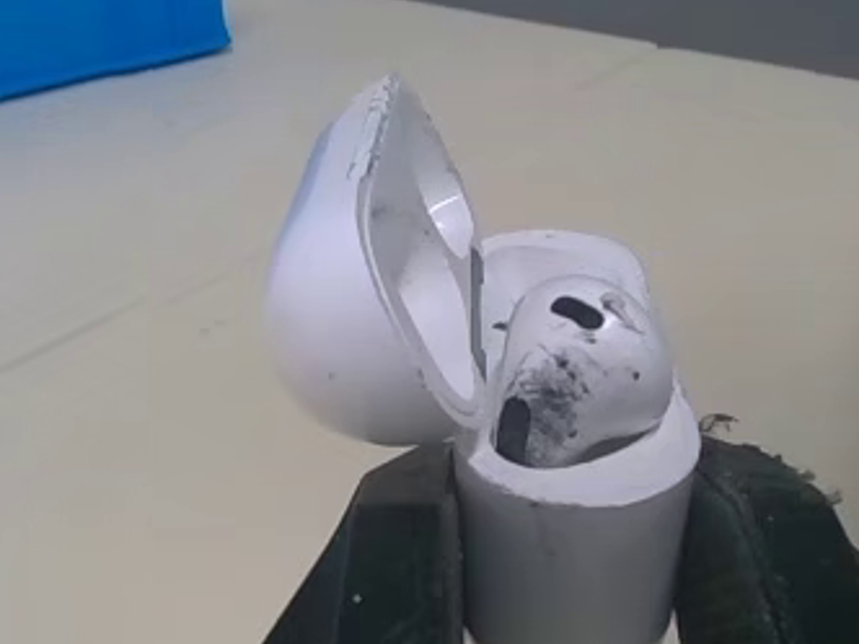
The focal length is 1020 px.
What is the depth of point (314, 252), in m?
0.074
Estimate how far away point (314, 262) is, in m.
0.074
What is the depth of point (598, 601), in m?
0.081
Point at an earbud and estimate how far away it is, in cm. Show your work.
Pixel: (583, 376)
Opposite edges: (498, 372), (671, 372)
Apparent size = 671 − 498 = 173 px
Real size ≈ 1.4 cm
Depth = focal length × real size ÷ apparent size = 1020 × 1.4 ÷ 173 = 8.3 cm
